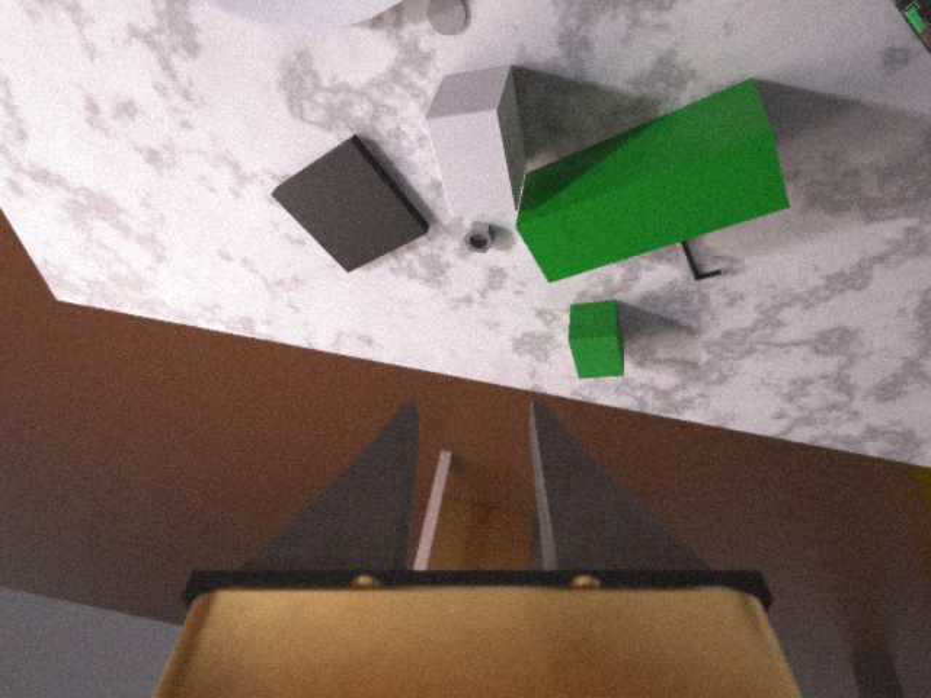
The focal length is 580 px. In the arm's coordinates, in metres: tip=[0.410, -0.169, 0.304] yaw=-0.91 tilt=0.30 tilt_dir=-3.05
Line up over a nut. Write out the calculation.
Nut: at (482, 230)
Spot straight below the gripper: (550, 33)
Gap right in the picture ≈ -0.034 m
Gap up in the picture ≈ -0.125 m
Picture right, in the arm's axes = (cos(yaw), sin(yaw)) = (cos(-0.91), sin(-0.91)) = (0.614, -0.790)
Picture up, in the arm's axes = (-sin(yaw), cos(yaw)) = (0.790, 0.614)
Move = gap right × picture right + gap up × picture up = -0.034 × (0.614, -0.790) + (-0.125) × (0.790, 0.614) = (-0.120, -0.050) m
Target = tip + move = (0.410, -0.169) + (-0.120, -0.050) = (0.290, -0.219) m
Distance to move = √((-0.120)² + (-0.050)²) = 0.130 m
Lined up already (within 0.02 m)? 0.130 ≥ 0.02, so no
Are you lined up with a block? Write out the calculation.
Block: at (477, 141)
Spot straight below the gripper: (550, 33)
Gap right in the picture ≈ -0.030 m
Gap up in the picture ≈ -0.035 m
Picture right, in the arm's axes = (cos(yaw), sin(yaw)) = (cos(-0.91), sin(-0.91)) = (0.614, -0.790)
Picture up, in the arm's axes = (-sin(yaw), cos(yaw)) = (0.790, 0.614)
Move = gap right × picture right + gap up × picture up = -0.030 × (0.614, -0.790) + (-0.035) × (0.790, 0.614) = (-0.046, 0.002) m
Target = tip + move = (0.410, -0.169) + (-0.046, 0.002) = (0.364, -0.167) m
Distance to move = √((-0.046)² + 0.002²) = 0.046 m
Lined up (within 0.02 m)? 0.046 ≥ 0.02, so no
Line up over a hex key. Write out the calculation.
Hex key: at (693, 265)
Spot straight below the gripper: (550, 33)
Gap right in the picture ≈ 0.113 m
Gap up in the picture ≈ -0.142 m
Picture right, in the arm's axes = (cos(yaw), sin(yaw)) = (cos(-0.91), sin(-0.91)) = (0.614, -0.790)
Picture up, in the arm's axes = (-sin(yaw), cos(yaw)) = (0.790, 0.614)
Move = gap right × picture right + gap up × picture up = 0.113 × (0.614, -0.790) + (-0.142) × (0.790, 0.614) = (-0.043, -0.176) m
Target = tip + move = (0.410, -0.169) + (-0.043, -0.176) = (0.367, -0.345) m
Distance to move = √((-0.043)² + (-0.176)²) = 0.181 m
Lined up already (within 0.02 m)? 0.181 ≥ 0.02, so no
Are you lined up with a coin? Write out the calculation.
Coin: at (447, 16)
Spot straight below the gripper: (550, 33)
Gap right in the picture ≈ -0.056 m
Gap up in the picture ≈ 0.007 m
Picture right, in the arm's axes = (cos(yaw), sin(yaw)) = (cos(-0.91), sin(-0.91)) = (0.614, -0.790)
Picture up, in the arm's axes = (-sin(yaw), cos(yaw)) = (0.790, 0.614)
Move = gap right × picture right + gap up × picture up = -0.056 × (0.614, -0.790) + 0.007 × (0.790, 0.614) = (-0.029, 0.049) m
Target = tip + move = (0.410, -0.169) + (-0.029, 0.049) = (0.381, -0.120) m
Distance to move = √((-0.029)² + 0.049²) = 0.057 m
Lined up (within 0.02 m)? 0.057 ≥ 0.02, so no
